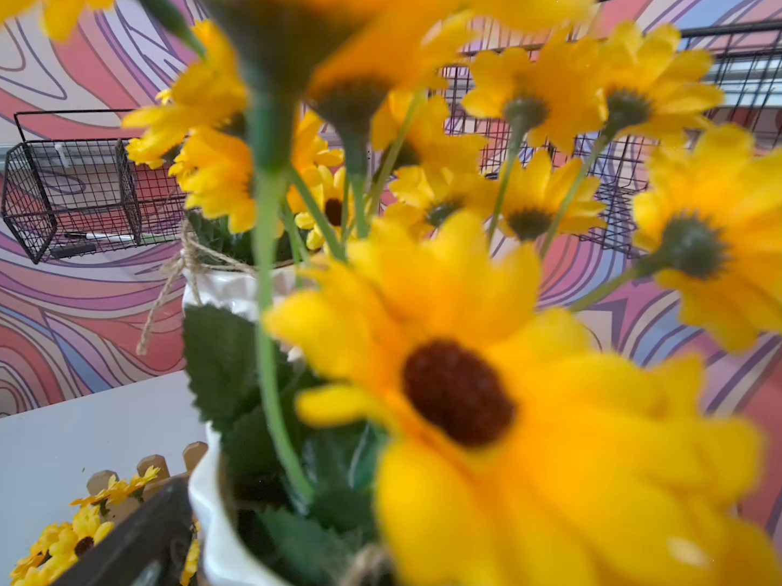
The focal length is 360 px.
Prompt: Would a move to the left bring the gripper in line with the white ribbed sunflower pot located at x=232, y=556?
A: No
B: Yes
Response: B

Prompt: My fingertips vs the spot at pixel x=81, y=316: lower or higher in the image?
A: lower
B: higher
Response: A

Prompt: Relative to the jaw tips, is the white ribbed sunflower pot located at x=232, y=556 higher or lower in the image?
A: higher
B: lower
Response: B

